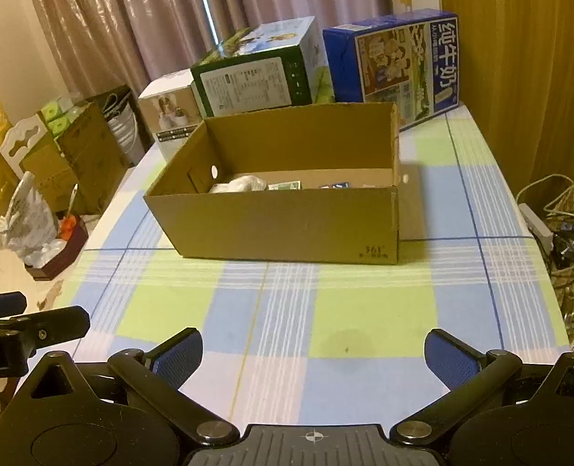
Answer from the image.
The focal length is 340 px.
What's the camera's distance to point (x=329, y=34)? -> ~0.527 m
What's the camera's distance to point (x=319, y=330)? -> ~0.392 m
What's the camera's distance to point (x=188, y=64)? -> ~1.563 m
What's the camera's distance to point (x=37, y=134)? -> ~1.311 m
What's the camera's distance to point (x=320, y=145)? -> ~0.569 m
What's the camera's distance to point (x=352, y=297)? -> ~0.415 m
